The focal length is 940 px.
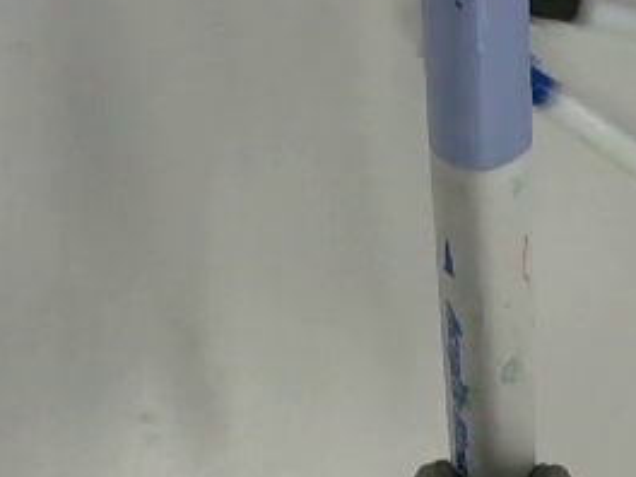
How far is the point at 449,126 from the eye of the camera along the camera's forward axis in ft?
0.361

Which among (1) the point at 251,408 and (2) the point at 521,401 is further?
(1) the point at 251,408

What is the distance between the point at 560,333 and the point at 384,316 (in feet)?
0.188

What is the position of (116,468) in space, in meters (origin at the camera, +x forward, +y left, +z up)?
(0.219, 0.045, -0.052)

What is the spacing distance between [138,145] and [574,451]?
148mm

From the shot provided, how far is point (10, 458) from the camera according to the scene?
0.211 meters

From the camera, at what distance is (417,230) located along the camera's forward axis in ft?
0.811

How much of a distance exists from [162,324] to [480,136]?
0.129 m

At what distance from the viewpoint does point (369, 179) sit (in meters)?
0.242

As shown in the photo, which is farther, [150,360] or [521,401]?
[150,360]

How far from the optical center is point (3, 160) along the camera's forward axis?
21.0cm

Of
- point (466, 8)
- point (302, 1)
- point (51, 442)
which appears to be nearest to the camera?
point (466, 8)

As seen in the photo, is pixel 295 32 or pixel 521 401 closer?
pixel 521 401

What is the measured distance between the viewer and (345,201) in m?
0.239

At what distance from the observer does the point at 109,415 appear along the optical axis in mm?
218

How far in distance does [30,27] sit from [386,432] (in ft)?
0.403

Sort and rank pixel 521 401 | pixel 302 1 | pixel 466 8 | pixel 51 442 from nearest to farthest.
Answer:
pixel 466 8, pixel 521 401, pixel 51 442, pixel 302 1

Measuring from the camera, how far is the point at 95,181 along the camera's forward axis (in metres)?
0.217

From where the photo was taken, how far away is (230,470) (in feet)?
0.750

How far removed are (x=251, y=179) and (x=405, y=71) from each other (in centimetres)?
4.9

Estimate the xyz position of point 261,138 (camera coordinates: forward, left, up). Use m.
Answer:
(0.231, 0.012, 0.023)

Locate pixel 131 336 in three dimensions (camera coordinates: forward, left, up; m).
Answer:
(0.220, 0.041, -0.022)

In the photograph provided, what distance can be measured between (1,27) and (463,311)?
131 mm
